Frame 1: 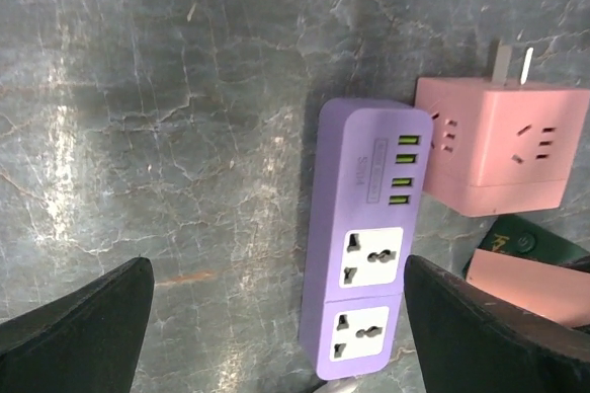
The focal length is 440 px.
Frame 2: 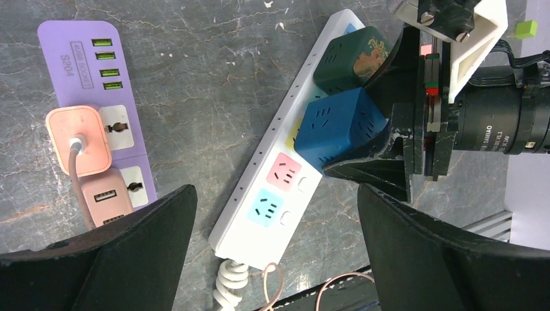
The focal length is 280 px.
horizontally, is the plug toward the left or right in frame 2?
Left
